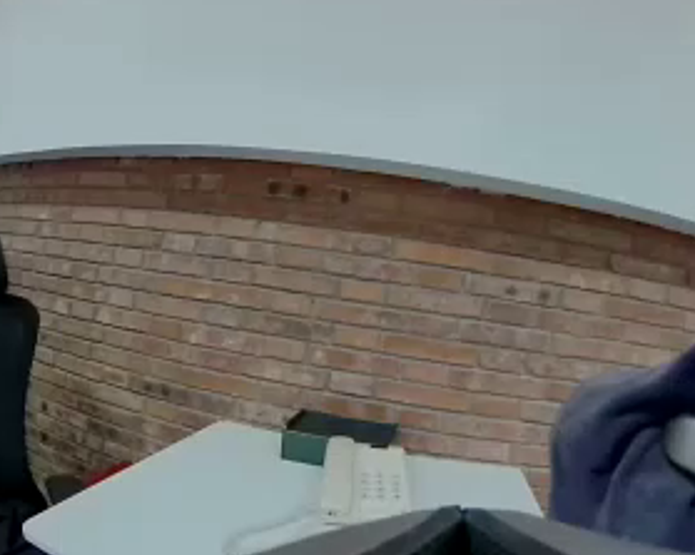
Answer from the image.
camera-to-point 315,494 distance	0.670 m
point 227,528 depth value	0.529 m
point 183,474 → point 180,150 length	0.785 m
